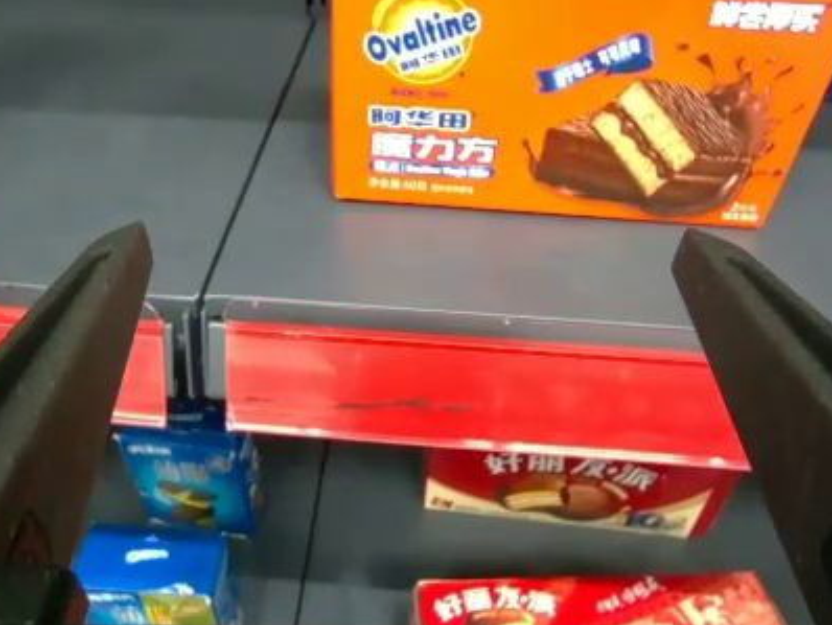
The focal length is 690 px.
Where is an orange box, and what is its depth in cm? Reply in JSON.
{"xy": [592, 72], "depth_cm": 24.4}
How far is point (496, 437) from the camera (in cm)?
24.8
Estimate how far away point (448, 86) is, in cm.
25.3
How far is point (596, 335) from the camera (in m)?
0.23
